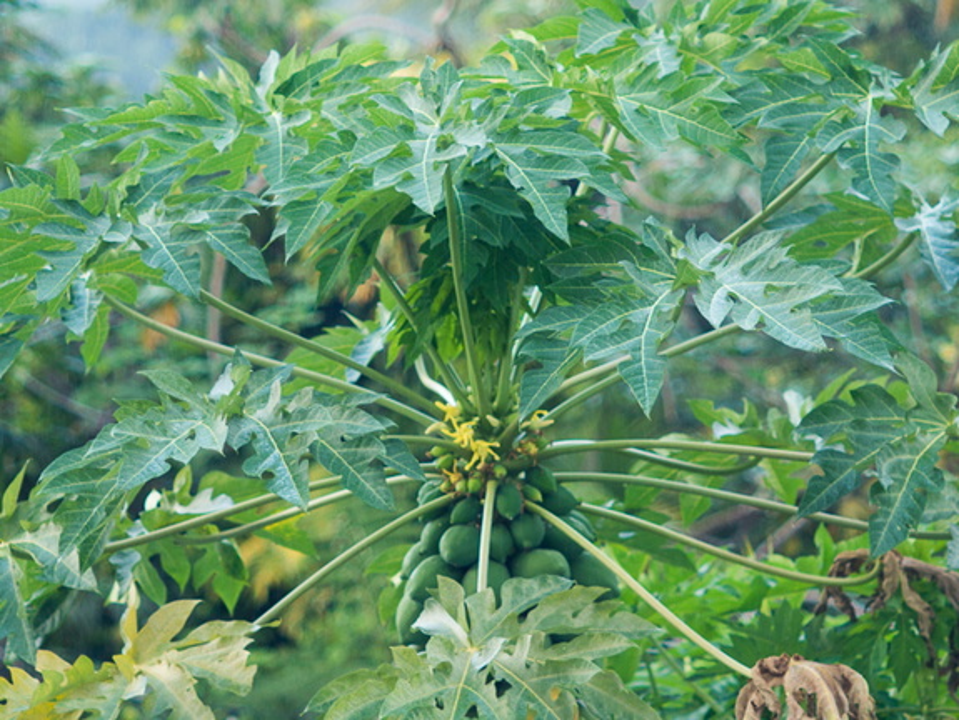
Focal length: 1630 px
[request] what is distance of the leaf stalk seen at column 267, row 362 to the camera
Give it in meters.
[reply] 2.81
[request] distance from camera to the spot at column 639, row 114 (meters)?
[reply] 2.54
[request] How far is the leaf stalk seen at column 267, row 362 away from the long green petiole seen at column 736, row 499 (meters)?
[reply] 0.83
[request] the depth at the unripe papaya seen at column 539, row 564 (meters)?
[reply] 2.66
[request] Distance of the unripe papaya seen at column 539, row 564 relative to the palmate leaf seen at column 883, row 452 (meters)?
[reply] 0.58
[request] What's the depth of the cluster of papaya fruit in this frame (meters)?
[reply] 2.71
